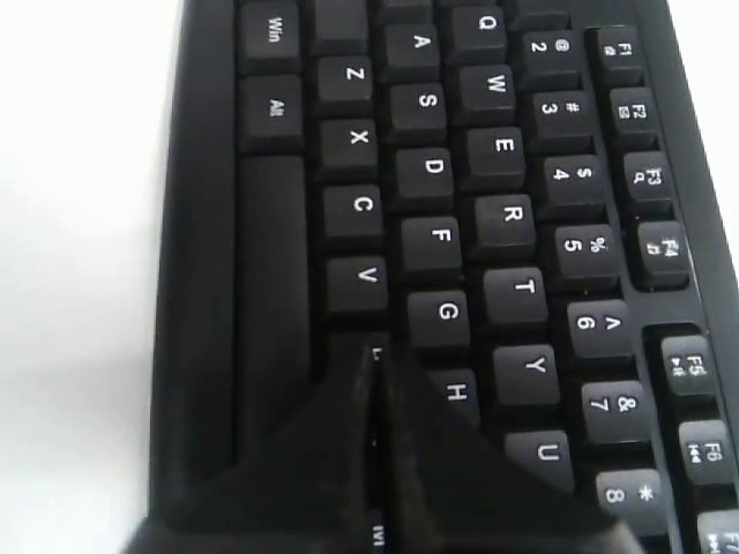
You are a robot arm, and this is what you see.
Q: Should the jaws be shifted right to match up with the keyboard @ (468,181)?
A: Yes.
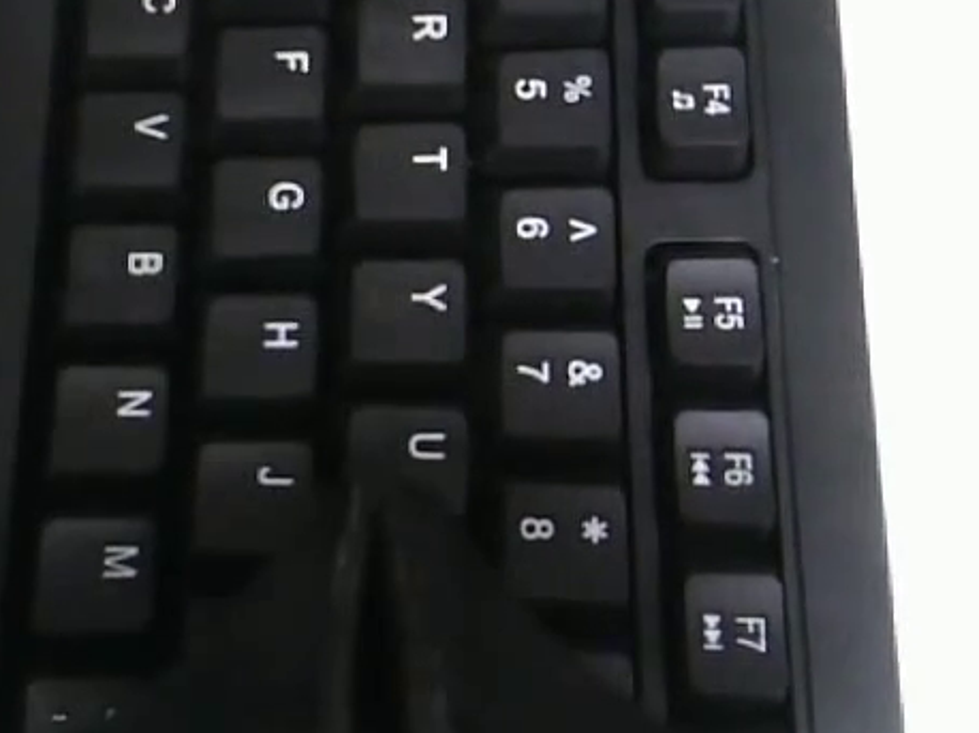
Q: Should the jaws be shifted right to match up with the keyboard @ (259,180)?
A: No.
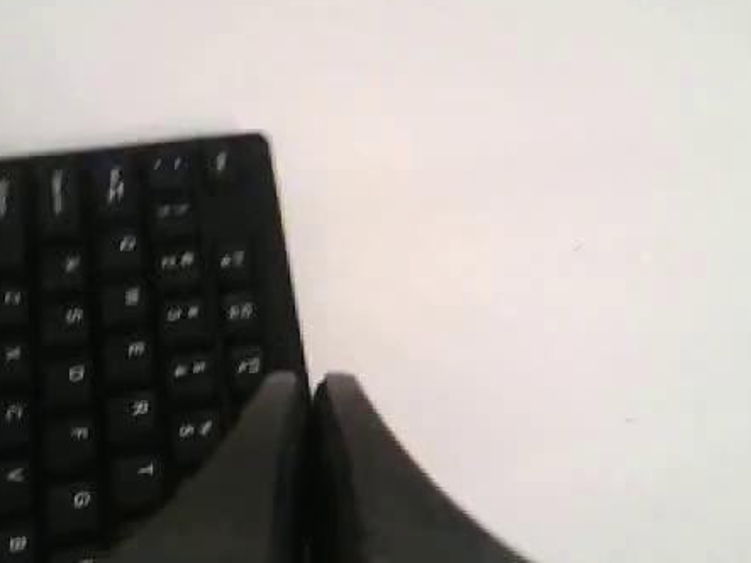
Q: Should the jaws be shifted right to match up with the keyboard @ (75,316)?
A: No.
